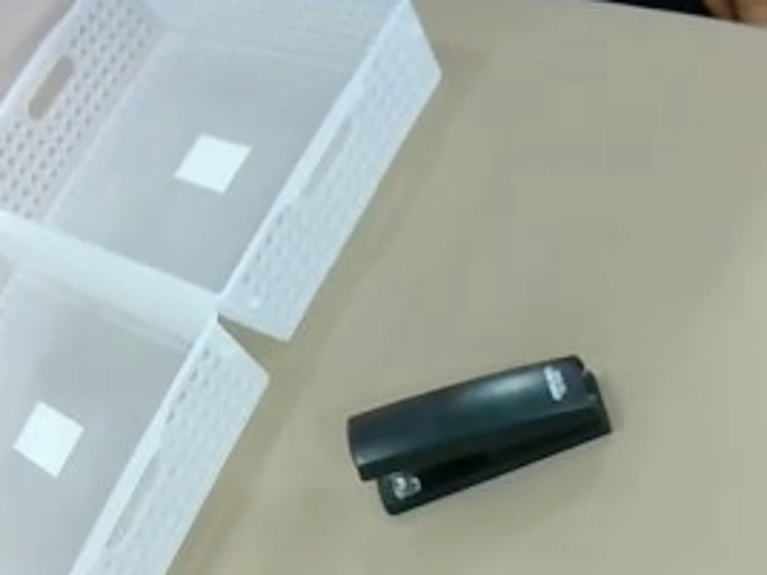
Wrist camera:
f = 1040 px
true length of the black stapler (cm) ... 11.5
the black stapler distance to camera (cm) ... 46.4
